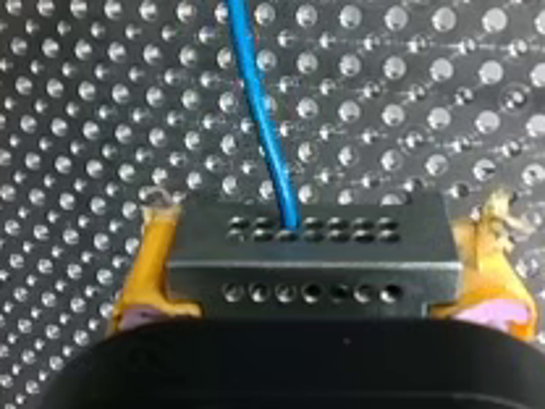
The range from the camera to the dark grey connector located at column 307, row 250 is 0.124 m.
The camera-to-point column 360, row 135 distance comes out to 0.340 m.
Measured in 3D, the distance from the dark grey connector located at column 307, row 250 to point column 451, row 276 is 0.023 m.
